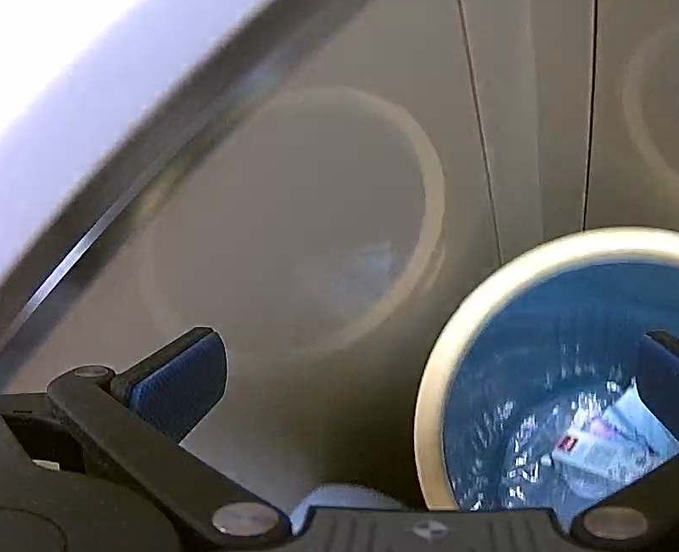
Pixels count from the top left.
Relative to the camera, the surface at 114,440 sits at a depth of 0.083 m.
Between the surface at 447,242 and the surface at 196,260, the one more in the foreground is the surface at 196,260.
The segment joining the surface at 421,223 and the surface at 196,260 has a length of 0.178 m.
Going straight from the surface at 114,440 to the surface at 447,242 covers 0.365 m.
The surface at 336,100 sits 0.268 m from the camera.
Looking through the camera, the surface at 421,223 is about 0.388 m away.
